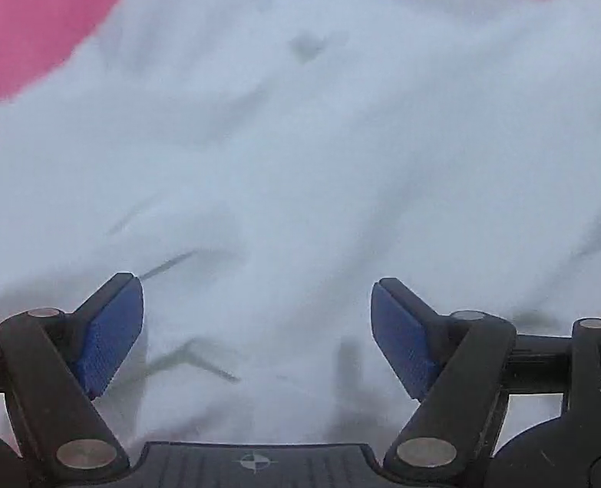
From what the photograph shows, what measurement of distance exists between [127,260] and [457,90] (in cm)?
18.0

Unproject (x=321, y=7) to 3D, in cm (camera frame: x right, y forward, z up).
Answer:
(1.3, 30.0, 13.0)

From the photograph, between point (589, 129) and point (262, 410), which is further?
point (589, 129)

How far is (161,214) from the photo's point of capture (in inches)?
8.28

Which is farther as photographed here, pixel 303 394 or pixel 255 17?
pixel 255 17

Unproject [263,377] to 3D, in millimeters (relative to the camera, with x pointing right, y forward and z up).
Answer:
(-12, 190, -45)

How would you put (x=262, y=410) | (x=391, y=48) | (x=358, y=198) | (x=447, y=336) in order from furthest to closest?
(x=391, y=48) → (x=358, y=198) → (x=262, y=410) → (x=447, y=336)

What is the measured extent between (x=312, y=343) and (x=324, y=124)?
0.331ft

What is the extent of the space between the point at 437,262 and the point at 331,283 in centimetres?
4.6

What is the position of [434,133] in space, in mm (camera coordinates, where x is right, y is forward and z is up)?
(62, 257, 50)

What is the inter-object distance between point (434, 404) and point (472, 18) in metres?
0.297

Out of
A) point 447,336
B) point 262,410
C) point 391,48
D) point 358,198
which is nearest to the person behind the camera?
point 447,336

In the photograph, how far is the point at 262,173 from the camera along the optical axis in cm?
23.1

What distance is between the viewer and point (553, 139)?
10.69 inches

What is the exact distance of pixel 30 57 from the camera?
0.862ft

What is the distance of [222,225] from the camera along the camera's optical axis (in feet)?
0.705

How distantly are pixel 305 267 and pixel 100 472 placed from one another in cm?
15.6

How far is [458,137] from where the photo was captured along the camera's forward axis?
10.19 inches

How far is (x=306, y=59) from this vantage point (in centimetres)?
27.3

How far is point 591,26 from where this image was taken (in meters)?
0.312

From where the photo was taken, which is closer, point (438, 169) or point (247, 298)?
point (247, 298)

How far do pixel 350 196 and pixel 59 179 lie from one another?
0.381 feet

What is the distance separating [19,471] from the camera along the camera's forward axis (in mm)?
58
